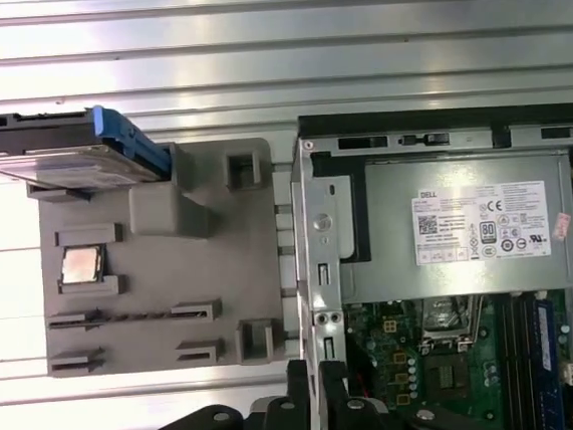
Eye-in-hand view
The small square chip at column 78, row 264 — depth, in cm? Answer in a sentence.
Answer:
The small square chip at column 78, row 264 has a depth from the camera of 35.5 cm.
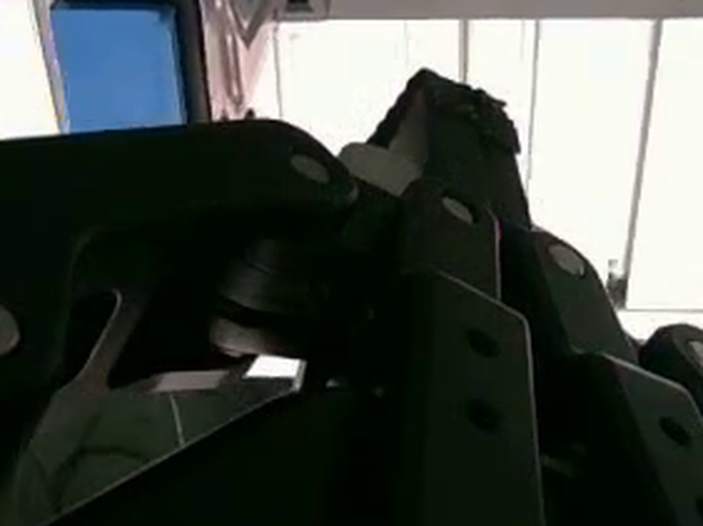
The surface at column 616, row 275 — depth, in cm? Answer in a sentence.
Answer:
The surface at column 616, row 275 has a depth from the camera of 37.5 cm.
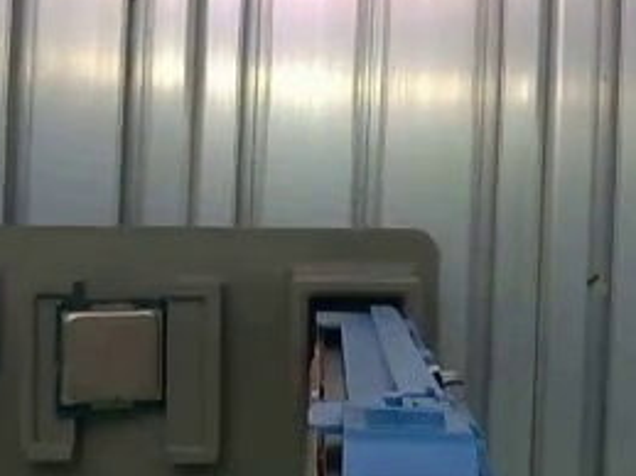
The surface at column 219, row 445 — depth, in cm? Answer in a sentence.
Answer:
The surface at column 219, row 445 has a depth from the camera of 31.8 cm.
